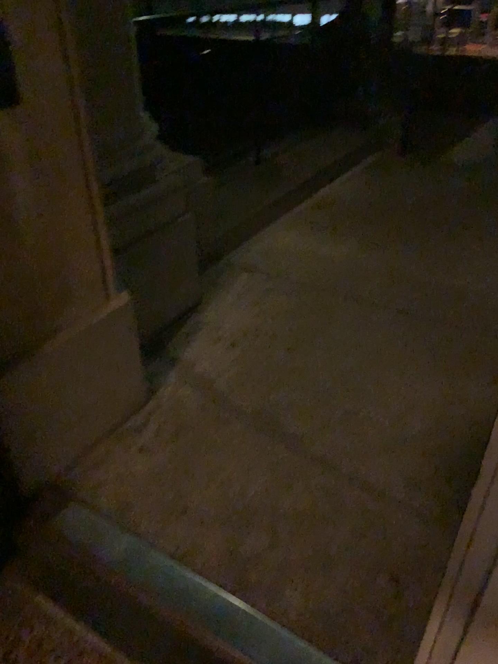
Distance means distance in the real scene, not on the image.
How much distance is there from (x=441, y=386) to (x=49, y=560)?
154cm

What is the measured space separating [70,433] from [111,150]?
3.47 feet

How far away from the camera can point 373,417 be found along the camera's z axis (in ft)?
6.78

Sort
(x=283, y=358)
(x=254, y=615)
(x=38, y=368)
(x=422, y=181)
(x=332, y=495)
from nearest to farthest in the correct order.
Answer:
(x=254, y=615)
(x=38, y=368)
(x=332, y=495)
(x=283, y=358)
(x=422, y=181)

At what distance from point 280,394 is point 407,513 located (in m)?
0.69

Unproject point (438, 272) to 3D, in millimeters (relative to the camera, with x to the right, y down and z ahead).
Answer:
(1040, -287, 3016)

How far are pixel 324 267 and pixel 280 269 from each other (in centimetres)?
25

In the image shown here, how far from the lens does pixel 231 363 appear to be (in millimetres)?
2361

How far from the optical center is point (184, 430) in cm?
202

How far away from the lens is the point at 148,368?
232 cm

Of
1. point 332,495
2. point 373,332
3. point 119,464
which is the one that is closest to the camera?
point 332,495

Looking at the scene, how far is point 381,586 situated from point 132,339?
1.12 meters

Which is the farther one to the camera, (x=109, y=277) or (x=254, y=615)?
(x=109, y=277)

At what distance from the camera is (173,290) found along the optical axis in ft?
8.38

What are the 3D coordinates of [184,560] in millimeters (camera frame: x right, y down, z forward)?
(-181, 667, 1563)

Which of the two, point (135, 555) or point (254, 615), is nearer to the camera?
point (254, 615)

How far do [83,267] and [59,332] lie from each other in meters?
0.21

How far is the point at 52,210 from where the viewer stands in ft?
5.02

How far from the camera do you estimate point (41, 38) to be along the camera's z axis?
1.36m

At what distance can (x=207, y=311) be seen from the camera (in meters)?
2.70

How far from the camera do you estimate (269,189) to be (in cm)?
377

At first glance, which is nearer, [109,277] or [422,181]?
[109,277]

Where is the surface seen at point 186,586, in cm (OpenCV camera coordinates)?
(-16, 70, 147)
